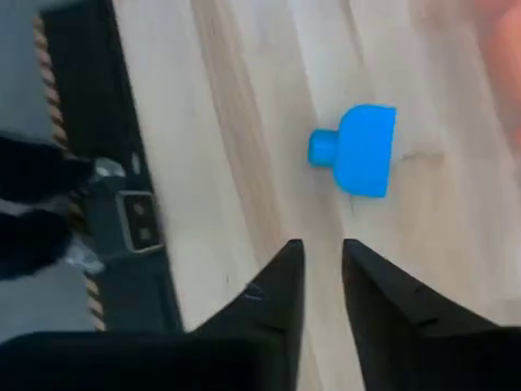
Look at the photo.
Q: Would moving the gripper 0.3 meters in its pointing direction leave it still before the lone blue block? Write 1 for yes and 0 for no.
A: 0
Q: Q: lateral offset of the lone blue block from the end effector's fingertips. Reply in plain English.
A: The left/right gap between the gripper fingers and the lone blue block measures 0.032 meters right.
